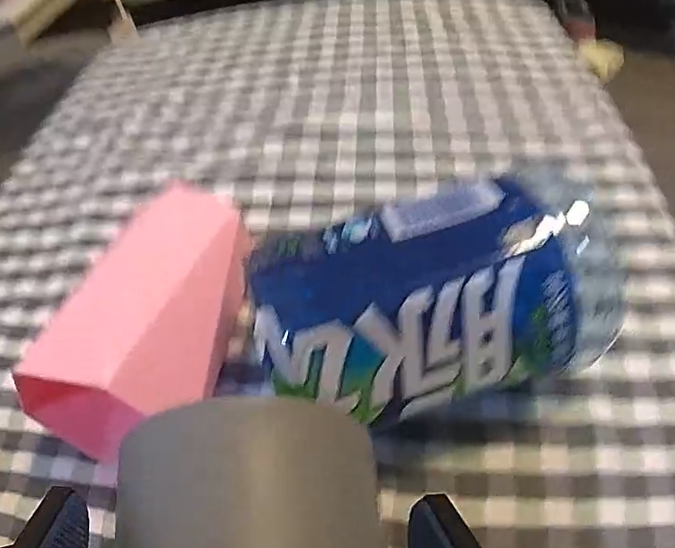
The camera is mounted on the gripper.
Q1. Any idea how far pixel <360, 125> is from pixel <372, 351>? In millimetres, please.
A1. 192 millimeters

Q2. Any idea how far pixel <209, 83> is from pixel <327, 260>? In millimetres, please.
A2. 261 millimeters

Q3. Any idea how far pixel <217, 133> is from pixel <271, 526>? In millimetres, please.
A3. 259 millimeters

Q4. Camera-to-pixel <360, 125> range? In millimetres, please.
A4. 302 millimeters

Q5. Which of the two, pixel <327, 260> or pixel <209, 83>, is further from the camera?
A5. Pixel <209, 83>

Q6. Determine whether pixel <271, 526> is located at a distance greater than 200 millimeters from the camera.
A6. No

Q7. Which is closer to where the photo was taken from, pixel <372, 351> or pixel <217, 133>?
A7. Pixel <372, 351>

